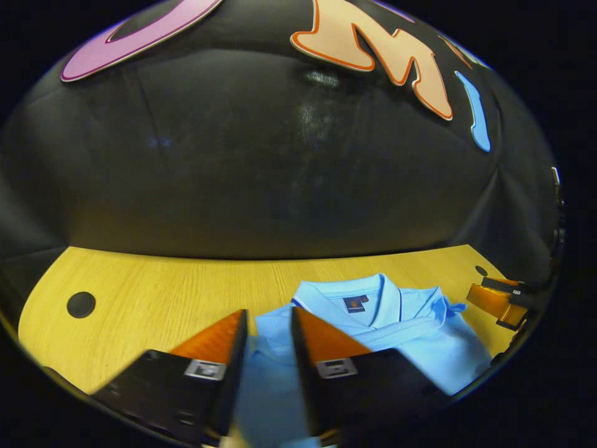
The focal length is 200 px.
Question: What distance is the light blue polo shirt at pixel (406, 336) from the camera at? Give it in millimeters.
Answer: 165

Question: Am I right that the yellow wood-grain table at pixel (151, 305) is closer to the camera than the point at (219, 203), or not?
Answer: yes

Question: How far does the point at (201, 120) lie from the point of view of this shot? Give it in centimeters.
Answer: 16.4

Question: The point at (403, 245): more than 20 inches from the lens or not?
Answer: no

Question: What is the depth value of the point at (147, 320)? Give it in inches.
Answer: 5.2

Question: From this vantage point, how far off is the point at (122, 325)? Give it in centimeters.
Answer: 11.3

